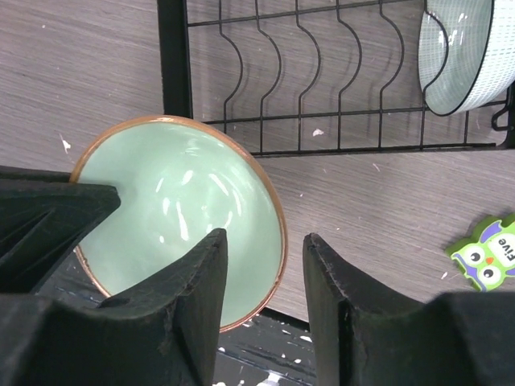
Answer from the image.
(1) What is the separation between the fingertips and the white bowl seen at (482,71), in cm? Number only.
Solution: 17.5
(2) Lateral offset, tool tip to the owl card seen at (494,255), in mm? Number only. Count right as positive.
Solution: 202
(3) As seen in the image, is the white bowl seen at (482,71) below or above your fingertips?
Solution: above
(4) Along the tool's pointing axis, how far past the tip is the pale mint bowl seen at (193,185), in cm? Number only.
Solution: 4.5
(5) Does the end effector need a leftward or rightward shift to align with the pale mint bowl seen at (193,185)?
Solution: left
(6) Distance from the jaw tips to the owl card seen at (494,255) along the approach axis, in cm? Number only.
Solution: 7.5
